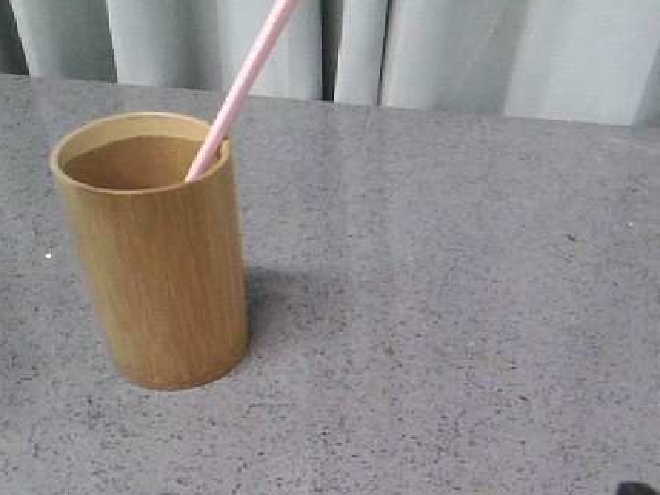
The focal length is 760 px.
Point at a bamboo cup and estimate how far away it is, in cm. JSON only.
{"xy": [157, 237], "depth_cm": 35.0}
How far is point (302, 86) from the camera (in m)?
0.693
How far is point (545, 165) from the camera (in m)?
0.632
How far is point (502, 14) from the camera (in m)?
0.670
